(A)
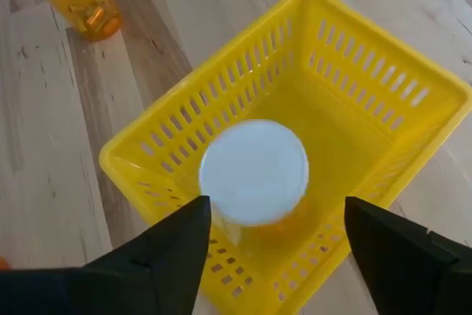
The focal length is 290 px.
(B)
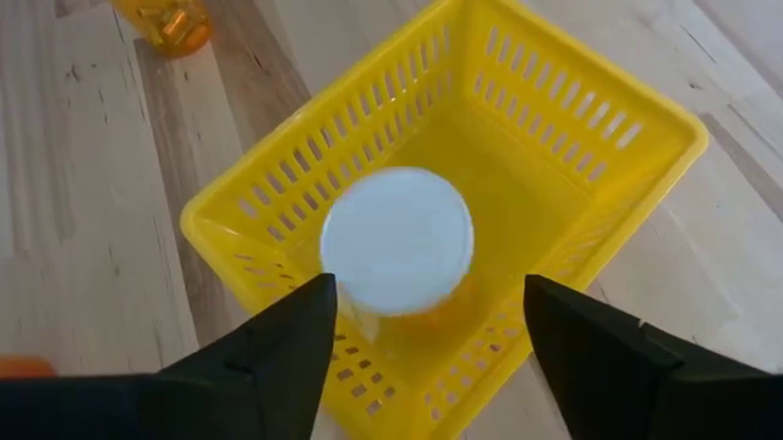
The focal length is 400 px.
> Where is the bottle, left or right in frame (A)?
Left.
